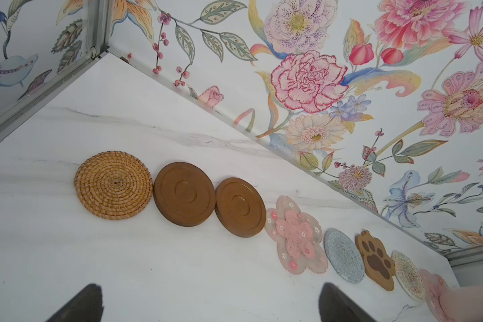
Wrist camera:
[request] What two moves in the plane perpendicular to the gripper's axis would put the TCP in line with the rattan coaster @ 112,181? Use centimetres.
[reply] left 14.2 centimetres / down 7.7 centimetres
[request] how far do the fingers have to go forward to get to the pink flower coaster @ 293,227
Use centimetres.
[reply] approximately 30.0 centimetres
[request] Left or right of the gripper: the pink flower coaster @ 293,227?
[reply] right
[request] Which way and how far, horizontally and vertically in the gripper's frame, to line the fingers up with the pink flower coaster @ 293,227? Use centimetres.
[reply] right 17.4 centimetres / down 21.8 centimetres
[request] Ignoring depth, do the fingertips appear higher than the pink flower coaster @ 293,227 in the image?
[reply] no
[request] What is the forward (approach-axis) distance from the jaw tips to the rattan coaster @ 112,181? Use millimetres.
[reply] approximately 232 millimetres
